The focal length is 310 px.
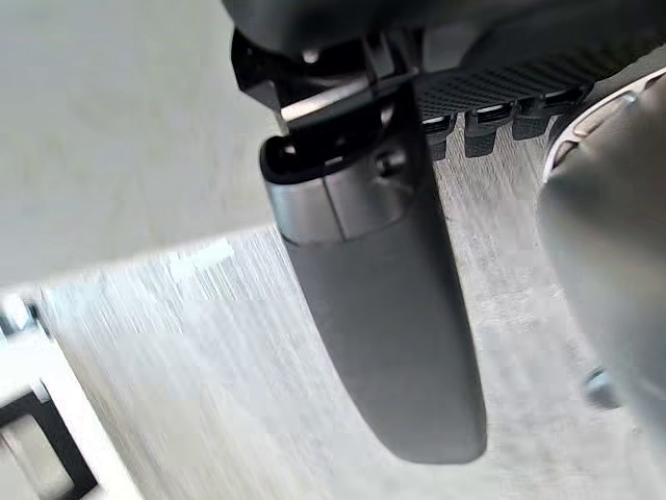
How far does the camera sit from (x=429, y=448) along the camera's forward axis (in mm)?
75

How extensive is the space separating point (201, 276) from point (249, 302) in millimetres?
146

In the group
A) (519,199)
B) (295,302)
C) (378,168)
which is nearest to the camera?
(378,168)

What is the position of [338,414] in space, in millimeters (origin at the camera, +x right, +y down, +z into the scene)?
(-4, 400, 788)

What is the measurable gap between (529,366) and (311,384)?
0.486 metres

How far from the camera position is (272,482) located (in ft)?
2.904

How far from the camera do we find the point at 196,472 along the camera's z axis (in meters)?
0.945

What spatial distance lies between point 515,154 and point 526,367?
39.4cm

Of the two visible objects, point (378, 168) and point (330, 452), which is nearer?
point (378, 168)

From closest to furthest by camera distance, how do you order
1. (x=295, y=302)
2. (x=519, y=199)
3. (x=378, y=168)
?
(x=378, y=168), (x=519, y=199), (x=295, y=302)

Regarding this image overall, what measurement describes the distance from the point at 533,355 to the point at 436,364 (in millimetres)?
639

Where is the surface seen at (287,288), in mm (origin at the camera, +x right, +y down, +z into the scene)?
(-125, 80, 747)

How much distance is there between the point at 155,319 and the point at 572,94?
100.5cm

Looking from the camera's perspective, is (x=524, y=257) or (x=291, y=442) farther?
(x=291, y=442)

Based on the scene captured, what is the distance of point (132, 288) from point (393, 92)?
39.99 inches

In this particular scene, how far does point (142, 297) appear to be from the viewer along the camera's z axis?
2.859ft

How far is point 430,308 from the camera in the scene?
2.30 inches

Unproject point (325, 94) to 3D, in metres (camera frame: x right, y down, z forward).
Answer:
(-0.002, -0.025, 0.049)

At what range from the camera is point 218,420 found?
0.889 metres

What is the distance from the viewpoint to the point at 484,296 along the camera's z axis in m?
0.576

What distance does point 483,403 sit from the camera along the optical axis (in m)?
0.075

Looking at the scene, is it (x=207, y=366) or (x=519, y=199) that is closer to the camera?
(x=519, y=199)

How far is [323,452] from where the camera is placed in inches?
32.41
